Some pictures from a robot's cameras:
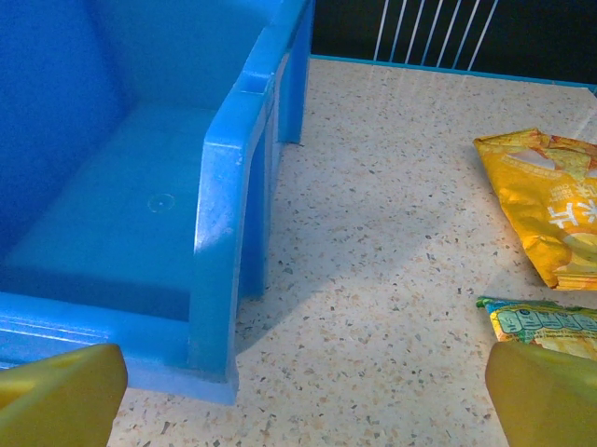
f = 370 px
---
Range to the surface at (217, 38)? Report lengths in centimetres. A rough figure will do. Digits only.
25
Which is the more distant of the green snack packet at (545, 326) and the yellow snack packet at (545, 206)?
yellow snack packet
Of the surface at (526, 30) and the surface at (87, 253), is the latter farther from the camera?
nope
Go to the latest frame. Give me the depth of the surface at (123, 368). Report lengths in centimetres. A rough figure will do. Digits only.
9
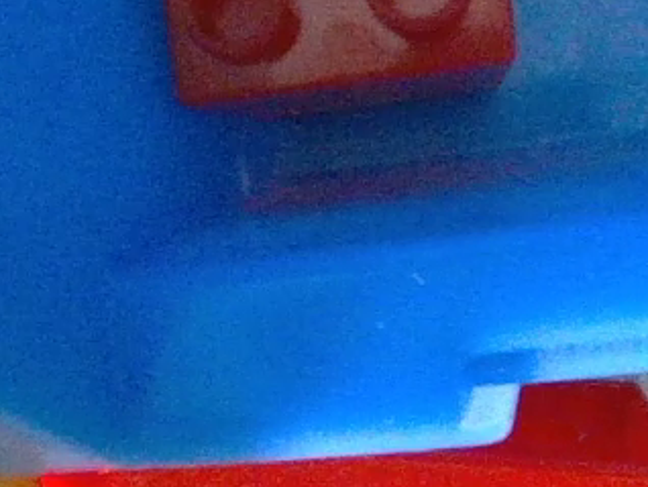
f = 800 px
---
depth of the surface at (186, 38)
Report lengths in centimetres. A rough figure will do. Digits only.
8
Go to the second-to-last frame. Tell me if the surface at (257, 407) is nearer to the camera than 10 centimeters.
nope
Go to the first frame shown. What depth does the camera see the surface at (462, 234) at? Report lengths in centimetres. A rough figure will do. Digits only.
23
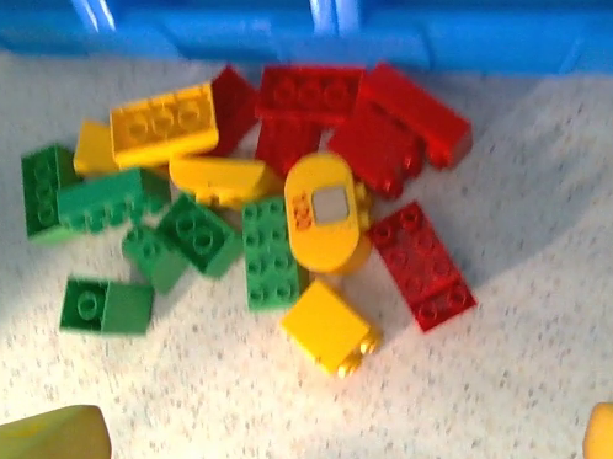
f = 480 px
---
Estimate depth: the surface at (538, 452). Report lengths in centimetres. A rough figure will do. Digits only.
22
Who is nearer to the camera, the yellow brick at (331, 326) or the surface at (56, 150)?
yellow brick at (331, 326)
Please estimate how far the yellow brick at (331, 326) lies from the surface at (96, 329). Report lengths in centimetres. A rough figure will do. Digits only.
14
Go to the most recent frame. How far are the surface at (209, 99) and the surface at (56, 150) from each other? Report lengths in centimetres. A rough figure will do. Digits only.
13
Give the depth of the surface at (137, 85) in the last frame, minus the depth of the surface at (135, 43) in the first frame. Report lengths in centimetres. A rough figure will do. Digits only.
10
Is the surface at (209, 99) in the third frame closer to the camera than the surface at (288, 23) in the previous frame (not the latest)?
nope
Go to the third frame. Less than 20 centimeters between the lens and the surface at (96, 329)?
nope
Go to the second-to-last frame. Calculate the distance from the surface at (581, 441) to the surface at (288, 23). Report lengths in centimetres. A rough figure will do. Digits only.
5
